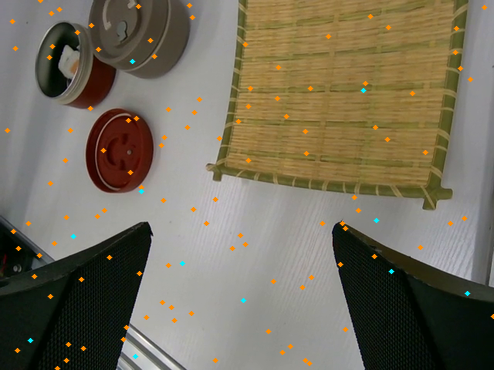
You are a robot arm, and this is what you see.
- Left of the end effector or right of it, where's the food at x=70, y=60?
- In this image, the food at x=70, y=60 sits on the gripper's left.
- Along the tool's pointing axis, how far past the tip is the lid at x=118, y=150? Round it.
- In the gripper's forward direction, the gap from the tips to the lid at x=118, y=150 measures 0.23 m.
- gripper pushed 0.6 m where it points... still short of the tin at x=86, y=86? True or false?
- False
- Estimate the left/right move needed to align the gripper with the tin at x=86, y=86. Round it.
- The side offset from the fingertips to the tin at x=86, y=86 works out to 0.22 m to the left.
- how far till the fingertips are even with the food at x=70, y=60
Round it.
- In the gripper's forward direction, the gap from the tips to the food at x=70, y=60 measures 0.33 m.
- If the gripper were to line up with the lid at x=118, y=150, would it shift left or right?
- In the photo, the lid at x=118, y=150 is found to the left of the gripper.
